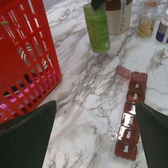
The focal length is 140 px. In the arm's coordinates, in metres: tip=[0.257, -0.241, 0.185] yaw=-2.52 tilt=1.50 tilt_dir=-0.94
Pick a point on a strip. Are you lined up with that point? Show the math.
Strip: at (130, 114)
Where the gripper would land if lowered vertically: (104, 144)
Offset right in the picture ≈ 0.056 m
Offset up in the picture ≈ 0.052 m
Picture right, in the arm's axes = (cos(yaw), sin(yaw)) = (cos(-2.52), sin(-2.52)) = (-0.813, -0.582)
Picture up, in the arm's axes = (-sin(yaw), cos(yaw)) = (0.582, -0.813)
Move = offset right × picture right + offset up × picture up = 0.056 × (-0.813, -0.582) + 0.052 × (0.582, -0.813) = (-0.015, -0.075) m
Goal = tip + move = (0.257, -0.241) + (-0.015, -0.075) = (0.242, -0.316) m
Distance to move = √((-0.015)² + (-0.075)²) = 0.076 m
Lined up (within 0.02 m)? 0.076 ≥ 0.02, so no
